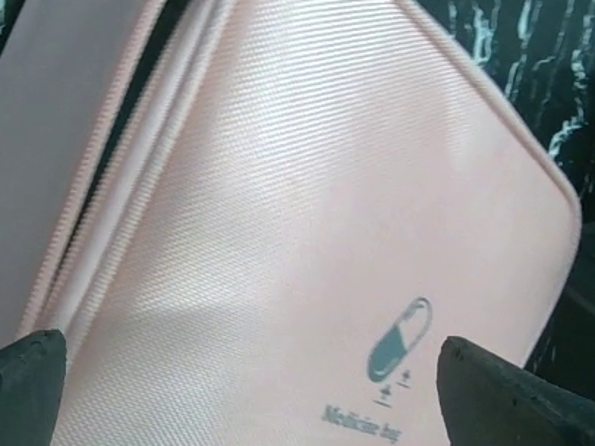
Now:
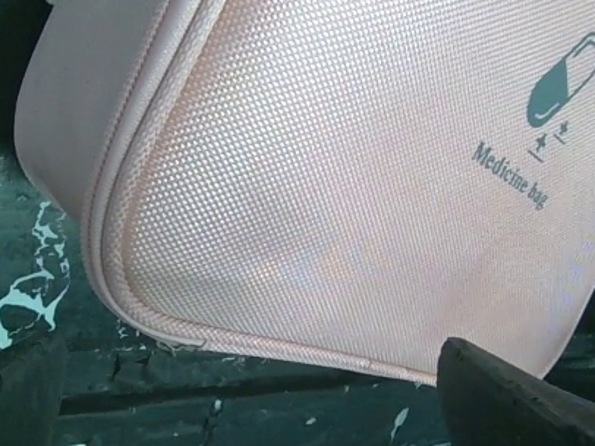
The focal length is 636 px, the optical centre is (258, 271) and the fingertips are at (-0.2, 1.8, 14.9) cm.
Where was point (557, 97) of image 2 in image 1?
[395, 354]
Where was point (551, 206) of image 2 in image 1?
[406, 438]
